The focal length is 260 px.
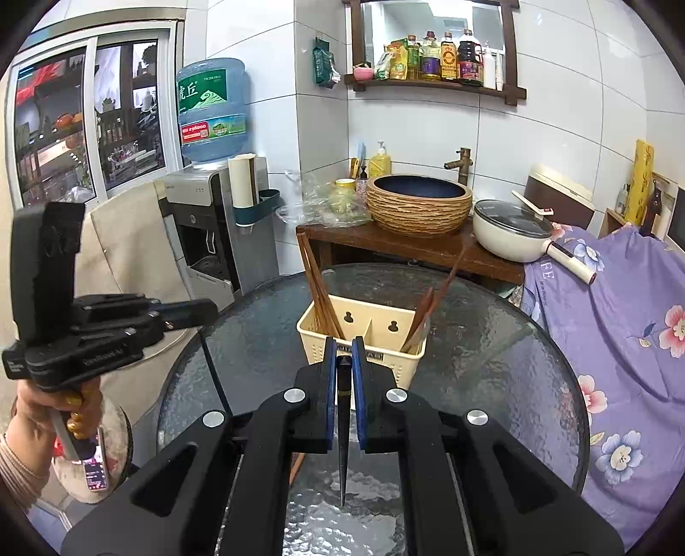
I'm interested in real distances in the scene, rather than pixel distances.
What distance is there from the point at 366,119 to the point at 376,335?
107.2cm

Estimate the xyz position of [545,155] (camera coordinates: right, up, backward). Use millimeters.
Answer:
(848, 506, -766)

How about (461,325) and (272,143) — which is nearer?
(461,325)

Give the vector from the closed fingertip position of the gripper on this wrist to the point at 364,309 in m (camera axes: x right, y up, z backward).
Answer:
(0.028, -0.005, -0.203)

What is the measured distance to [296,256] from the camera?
1.114m

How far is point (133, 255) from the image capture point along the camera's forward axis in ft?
2.606

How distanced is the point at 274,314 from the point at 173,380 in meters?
0.257

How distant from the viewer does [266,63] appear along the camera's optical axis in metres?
0.698

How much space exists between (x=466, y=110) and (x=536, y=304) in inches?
31.56

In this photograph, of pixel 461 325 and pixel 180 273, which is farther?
pixel 180 273

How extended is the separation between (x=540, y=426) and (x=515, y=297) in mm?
488

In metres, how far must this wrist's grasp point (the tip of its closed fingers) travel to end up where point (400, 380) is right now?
0.189

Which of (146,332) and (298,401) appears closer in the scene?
(298,401)

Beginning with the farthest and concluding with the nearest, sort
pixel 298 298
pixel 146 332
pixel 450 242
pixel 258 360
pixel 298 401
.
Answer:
pixel 450 242 → pixel 298 298 → pixel 258 360 → pixel 146 332 → pixel 298 401

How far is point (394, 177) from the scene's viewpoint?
100.9 centimetres

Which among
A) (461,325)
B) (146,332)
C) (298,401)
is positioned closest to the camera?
(298,401)

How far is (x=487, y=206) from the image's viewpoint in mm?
746

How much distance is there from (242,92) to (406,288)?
88.0 centimetres

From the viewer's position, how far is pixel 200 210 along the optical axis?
0.805m

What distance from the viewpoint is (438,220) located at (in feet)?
2.508

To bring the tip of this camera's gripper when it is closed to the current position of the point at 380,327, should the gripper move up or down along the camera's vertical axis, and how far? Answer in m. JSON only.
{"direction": "down", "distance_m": 0.031}

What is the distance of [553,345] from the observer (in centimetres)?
41.3

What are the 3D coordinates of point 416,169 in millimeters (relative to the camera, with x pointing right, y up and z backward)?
(336, 479, -1084)

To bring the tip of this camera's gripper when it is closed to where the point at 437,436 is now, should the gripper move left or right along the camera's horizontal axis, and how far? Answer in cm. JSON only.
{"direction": "right", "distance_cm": 2.5}

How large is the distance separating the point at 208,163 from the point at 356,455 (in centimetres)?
96.2

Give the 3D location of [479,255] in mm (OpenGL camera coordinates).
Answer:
(424, 62, -732)

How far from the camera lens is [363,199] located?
986mm
